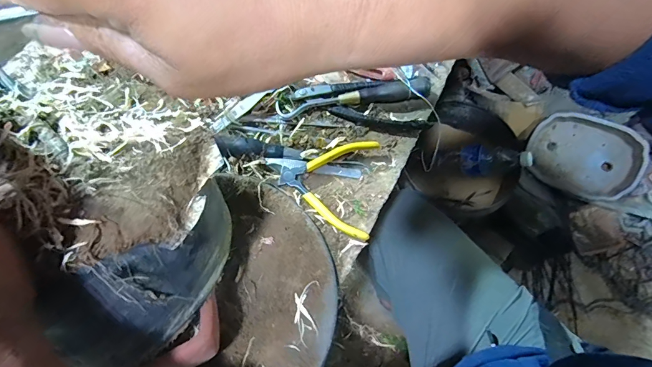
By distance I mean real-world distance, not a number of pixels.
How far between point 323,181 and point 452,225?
26.3 cm

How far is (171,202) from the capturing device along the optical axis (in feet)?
0.74

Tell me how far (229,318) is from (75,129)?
0.20 m

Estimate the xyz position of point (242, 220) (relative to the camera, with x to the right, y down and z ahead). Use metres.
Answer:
(-0.083, 0.037, 0.370)

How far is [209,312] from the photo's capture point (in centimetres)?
28.3

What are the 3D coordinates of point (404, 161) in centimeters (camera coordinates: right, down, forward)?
(8.8, -2.5, 41.8)

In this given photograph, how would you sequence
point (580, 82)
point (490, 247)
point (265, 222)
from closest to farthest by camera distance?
point (580, 82)
point (265, 222)
point (490, 247)

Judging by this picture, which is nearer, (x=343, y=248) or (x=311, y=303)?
(x=311, y=303)

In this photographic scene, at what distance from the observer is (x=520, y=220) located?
912 mm

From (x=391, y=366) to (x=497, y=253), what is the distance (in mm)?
386

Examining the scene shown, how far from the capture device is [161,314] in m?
0.25

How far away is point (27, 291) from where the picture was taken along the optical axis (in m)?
0.17

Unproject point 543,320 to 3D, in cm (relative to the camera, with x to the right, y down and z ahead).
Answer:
(28.6, 18.1, 49.0)

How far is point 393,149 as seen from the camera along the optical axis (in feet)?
1.39

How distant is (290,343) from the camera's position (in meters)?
0.33

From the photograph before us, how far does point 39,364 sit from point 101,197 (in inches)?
3.34

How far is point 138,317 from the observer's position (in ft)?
0.77

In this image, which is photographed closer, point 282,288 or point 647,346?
point 282,288

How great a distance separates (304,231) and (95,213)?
202 mm

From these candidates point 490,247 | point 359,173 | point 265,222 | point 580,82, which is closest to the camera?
point 580,82

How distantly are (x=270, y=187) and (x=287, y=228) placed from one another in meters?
0.05

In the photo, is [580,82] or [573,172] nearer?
[580,82]

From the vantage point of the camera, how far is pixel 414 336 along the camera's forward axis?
54.9cm
